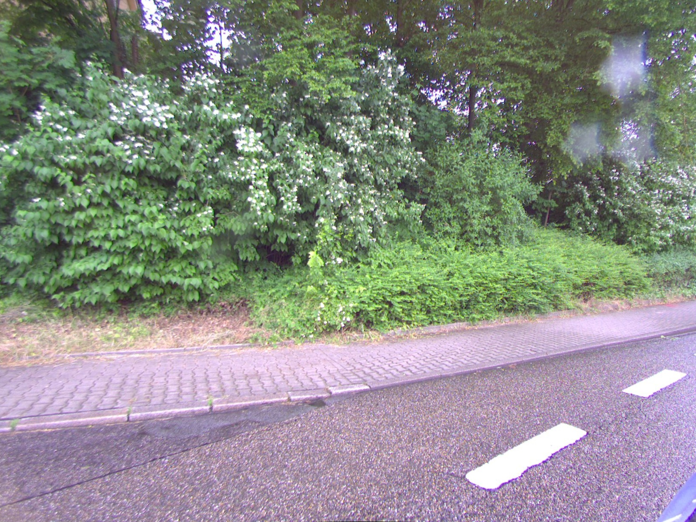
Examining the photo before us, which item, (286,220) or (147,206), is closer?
(147,206)

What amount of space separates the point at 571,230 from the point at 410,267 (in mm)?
7491

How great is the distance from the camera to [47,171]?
550cm

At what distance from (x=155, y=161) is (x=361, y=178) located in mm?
4188

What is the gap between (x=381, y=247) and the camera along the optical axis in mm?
7896

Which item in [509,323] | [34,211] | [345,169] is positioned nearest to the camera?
[34,211]

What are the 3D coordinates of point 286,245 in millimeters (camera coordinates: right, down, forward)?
(-1047, -243, 7368)

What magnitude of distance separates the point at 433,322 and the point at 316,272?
2470mm

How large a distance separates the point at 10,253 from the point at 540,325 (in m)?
8.53

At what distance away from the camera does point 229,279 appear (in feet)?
22.9

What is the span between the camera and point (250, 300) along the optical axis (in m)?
7.13

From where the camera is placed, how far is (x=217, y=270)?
274 inches

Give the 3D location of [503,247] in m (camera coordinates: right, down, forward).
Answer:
(3.34, -0.28, 9.11)

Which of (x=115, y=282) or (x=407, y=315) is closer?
(x=115, y=282)

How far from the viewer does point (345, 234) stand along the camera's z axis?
23.6 feet

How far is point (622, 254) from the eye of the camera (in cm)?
1150

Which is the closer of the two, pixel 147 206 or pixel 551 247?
pixel 147 206

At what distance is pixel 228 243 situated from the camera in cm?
756

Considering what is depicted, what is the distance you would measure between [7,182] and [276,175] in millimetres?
3533

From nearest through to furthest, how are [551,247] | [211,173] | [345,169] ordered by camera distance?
[211,173] → [345,169] → [551,247]

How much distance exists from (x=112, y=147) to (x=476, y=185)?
700 cm

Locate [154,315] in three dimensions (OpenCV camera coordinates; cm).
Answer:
(-293, 79, 668)

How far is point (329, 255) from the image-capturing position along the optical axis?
764 centimetres
